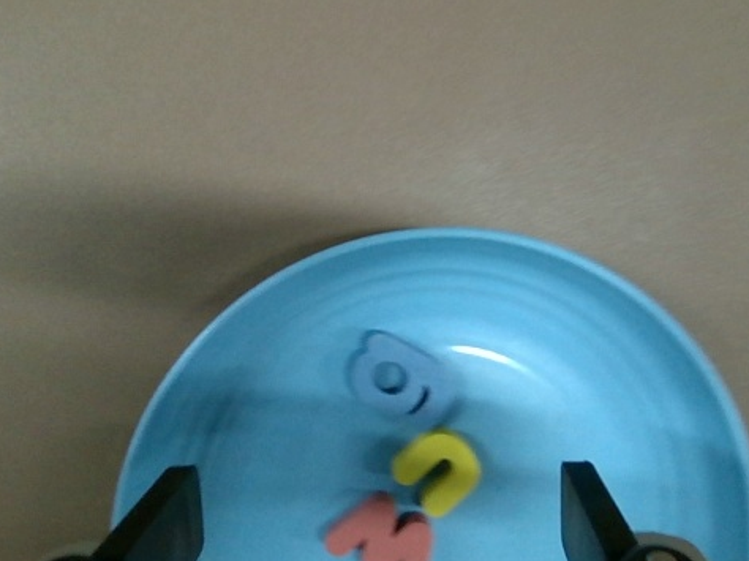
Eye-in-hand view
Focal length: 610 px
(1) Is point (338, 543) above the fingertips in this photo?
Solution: no
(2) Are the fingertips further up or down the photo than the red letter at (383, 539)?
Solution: up
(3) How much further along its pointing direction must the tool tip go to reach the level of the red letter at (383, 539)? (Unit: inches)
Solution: 1.0 inches
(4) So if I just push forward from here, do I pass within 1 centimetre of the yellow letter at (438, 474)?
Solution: no
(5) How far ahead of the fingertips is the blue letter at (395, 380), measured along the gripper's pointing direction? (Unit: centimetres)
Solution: 3.6 centimetres
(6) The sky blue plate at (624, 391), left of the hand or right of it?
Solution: right
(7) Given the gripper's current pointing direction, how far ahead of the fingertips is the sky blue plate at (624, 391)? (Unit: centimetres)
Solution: 3.3 centimetres
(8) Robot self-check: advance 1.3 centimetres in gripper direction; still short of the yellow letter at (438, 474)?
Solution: yes
